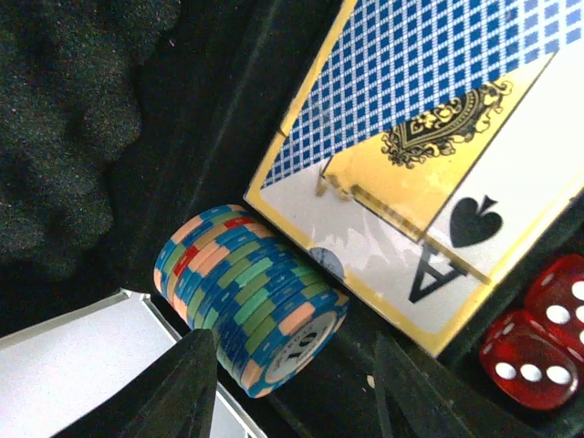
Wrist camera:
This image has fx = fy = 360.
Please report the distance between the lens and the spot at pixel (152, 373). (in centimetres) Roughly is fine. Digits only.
7
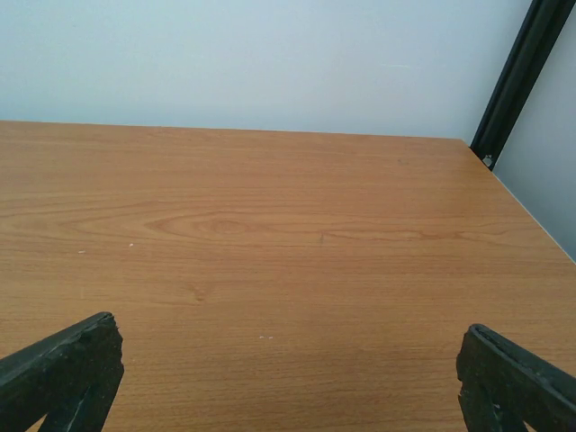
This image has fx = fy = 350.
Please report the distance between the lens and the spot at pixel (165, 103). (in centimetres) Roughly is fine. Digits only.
44
